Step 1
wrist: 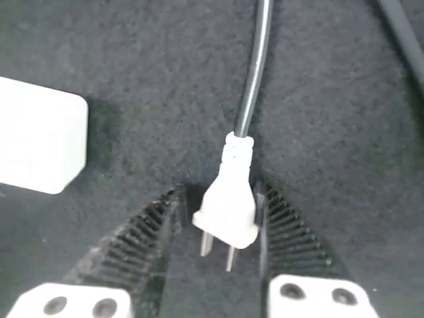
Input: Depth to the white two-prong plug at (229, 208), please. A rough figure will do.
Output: ~0.11 metres
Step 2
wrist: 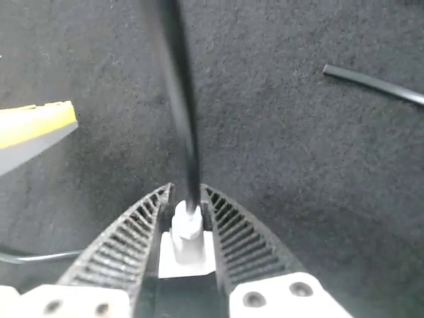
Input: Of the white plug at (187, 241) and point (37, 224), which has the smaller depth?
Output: The white plug at (187, 241)
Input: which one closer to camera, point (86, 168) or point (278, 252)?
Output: Point (278, 252)
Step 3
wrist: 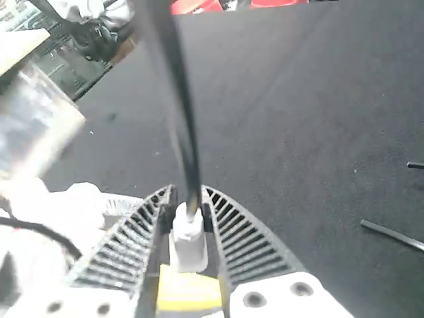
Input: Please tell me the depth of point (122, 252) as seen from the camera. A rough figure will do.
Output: ~0.09 metres
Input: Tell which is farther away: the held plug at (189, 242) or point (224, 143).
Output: Point (224, 143)
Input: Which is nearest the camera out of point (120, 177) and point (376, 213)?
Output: Point (376, 213)
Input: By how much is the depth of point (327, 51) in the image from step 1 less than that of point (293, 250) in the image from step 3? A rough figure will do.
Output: 0.13 metres
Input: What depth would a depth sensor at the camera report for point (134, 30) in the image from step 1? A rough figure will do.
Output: ~0.09 metres
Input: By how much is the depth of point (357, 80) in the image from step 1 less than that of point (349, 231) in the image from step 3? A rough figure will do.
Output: 0.12 metres
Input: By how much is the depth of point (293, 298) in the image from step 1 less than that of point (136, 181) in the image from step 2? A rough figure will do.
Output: 0.10 metres
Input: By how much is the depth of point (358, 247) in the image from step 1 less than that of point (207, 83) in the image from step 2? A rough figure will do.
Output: 0.04 metres
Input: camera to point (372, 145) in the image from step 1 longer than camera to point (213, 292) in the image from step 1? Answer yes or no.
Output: No
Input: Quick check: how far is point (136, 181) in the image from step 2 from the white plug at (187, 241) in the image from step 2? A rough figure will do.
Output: ~0.07 metres
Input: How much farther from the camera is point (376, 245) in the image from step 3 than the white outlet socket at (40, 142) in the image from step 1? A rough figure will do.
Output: 0.11 metres
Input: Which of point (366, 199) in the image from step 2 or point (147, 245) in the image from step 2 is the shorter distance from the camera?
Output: Point (147, 245) in the image from step 2
